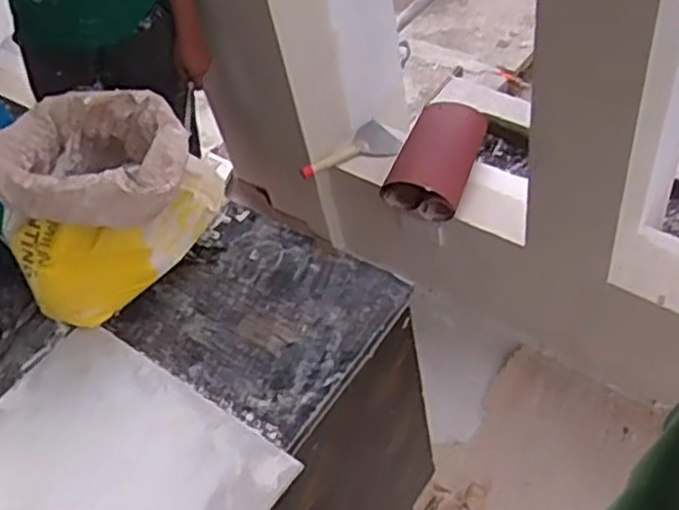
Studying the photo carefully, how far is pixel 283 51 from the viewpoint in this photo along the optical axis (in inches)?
65.68

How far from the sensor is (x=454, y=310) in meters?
1.799

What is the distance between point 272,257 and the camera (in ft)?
3.632

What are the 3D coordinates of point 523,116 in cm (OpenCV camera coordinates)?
(58.6, -44.2, 226.8)

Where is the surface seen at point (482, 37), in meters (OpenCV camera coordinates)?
(0.523, -0.797, 2.611)

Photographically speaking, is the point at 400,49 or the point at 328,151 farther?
the point at 400,49

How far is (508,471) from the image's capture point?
1.612m

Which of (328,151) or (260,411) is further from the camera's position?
(328,151)

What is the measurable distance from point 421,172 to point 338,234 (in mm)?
442

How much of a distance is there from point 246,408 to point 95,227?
1.051 ft

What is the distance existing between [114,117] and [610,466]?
4.150 feet

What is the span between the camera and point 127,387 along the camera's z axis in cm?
99.2

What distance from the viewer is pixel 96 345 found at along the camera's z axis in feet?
3.471

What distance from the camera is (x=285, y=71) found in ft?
5.610

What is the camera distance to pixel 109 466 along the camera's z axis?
3.018ft

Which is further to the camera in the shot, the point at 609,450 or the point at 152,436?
the point at 609,450

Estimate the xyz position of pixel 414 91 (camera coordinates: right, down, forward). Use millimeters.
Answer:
(275, -604, 2645)

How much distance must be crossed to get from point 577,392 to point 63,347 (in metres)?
1.159

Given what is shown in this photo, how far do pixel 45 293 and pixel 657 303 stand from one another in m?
1.100

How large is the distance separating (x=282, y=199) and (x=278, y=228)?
0.979 m

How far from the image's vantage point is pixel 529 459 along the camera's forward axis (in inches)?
63.80

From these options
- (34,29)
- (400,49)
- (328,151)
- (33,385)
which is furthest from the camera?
(400,49)

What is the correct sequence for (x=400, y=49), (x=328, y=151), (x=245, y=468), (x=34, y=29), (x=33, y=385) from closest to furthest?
(x=245, y=468) < (x=33, y=385) < (x=34, y=29) < (x=328, y=151) < (x=400, y=49)
